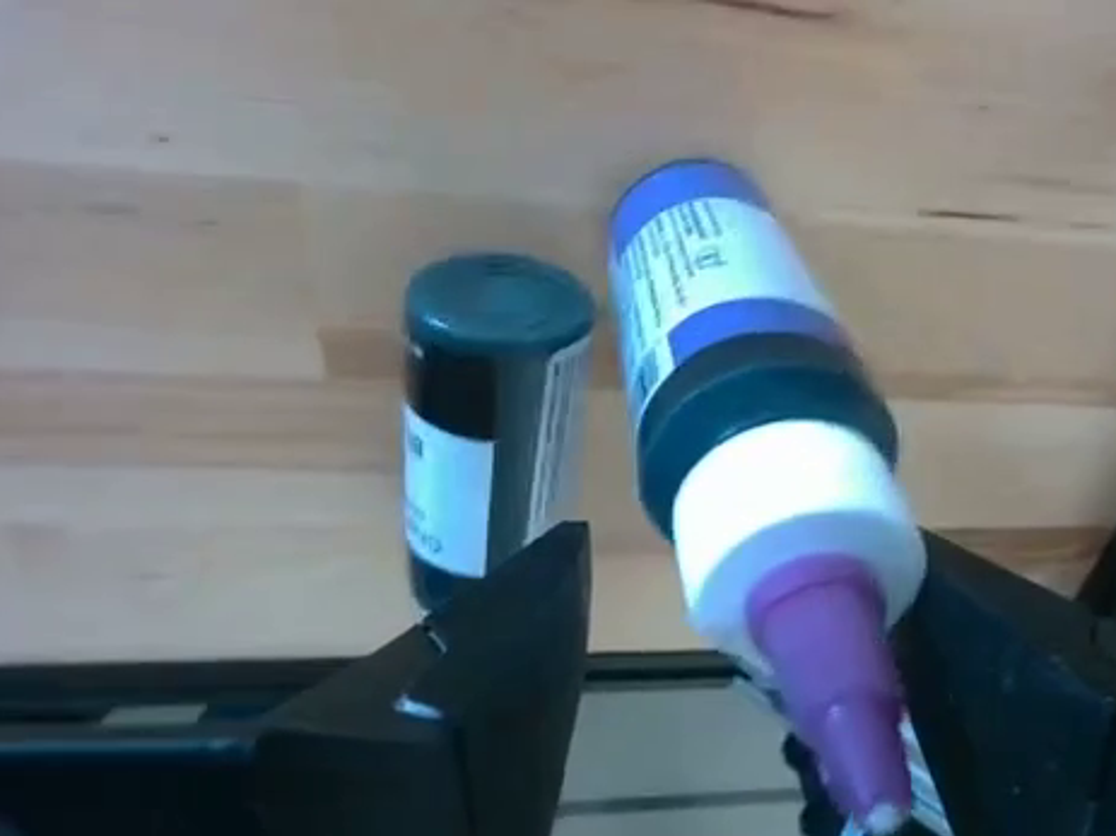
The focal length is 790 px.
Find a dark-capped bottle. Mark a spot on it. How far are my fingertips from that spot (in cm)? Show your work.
Where the fingertips would meet: pixel (753, 566), depth ≈ 10.9 cm
Dark-capped bottle: pixel (488, 413), depth ≈ 13.8 cm
Forward = object depth − fingertip depth = 13.8 − 10.9 = 2.9 cm
Right of the fingertips ≈ -4.4 cm
Down from the fingertips ≈ -2.2 cm
Straight-line distance = √(forward² + right² + down²) = √(2.9² + (-4.4)² + (-2.2)²) = 5.7 cm
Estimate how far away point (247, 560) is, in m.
0.198
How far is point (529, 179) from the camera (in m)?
0.150
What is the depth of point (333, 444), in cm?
18.1
